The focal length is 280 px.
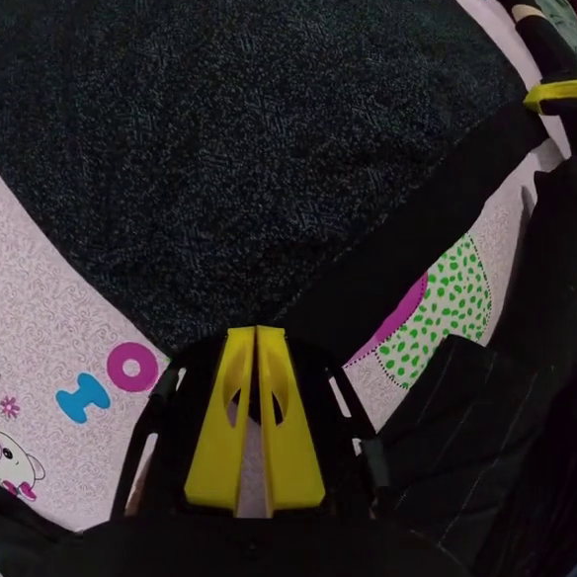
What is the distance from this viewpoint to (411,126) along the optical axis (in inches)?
8.38

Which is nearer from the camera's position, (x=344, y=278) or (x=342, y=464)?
(x=342, y=464)

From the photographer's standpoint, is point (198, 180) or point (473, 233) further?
point (473, 233)

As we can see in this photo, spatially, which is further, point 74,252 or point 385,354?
point 385,354

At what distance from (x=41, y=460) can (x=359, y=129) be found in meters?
0.42

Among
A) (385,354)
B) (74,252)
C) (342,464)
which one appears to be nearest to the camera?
(342,464)

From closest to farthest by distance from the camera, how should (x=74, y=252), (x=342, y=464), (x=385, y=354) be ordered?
(x=342, y=464)
(x=74, y=252)
(x=385, y=354)

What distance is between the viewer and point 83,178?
0.544ft

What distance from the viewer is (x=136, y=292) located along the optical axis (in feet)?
0.59

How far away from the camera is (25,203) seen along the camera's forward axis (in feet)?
0.51

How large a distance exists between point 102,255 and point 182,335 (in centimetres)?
8.4

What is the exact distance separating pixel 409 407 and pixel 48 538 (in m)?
0.44

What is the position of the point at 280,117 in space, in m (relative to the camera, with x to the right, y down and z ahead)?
(-0.002, -0.129, 0.192)

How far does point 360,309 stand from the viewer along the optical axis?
0.726 ft

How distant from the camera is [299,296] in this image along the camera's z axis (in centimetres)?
20.8

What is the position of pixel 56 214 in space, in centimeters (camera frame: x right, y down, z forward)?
(-17.1, -6.4, 16.3)

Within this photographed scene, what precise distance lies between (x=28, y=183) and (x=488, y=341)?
1.535ft

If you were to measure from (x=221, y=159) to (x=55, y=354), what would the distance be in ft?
0.66

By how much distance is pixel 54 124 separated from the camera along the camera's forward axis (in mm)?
154

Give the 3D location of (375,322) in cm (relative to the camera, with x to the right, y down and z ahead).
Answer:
(7.3, 2.6, 22.8)

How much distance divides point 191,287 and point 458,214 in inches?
9.68

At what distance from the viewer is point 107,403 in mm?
181

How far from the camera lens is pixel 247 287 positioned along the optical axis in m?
0.20
